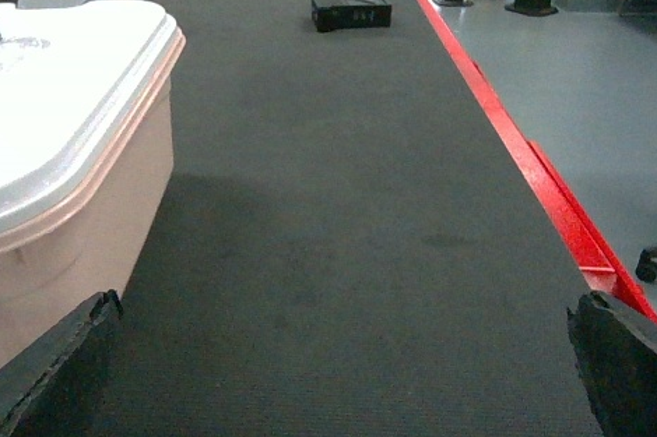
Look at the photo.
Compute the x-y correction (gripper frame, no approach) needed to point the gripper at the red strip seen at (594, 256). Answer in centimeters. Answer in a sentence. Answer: The sideways and vertical offset from the gripper's axis to the red strip seen at (594, 256) is 23.7 centimeters right and 21.3 centimeters down.
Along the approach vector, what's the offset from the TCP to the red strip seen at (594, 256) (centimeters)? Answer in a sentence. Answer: The gripper's remaining advance to be level with the red strip seen at (594, 256) is 29.3 centimeters.
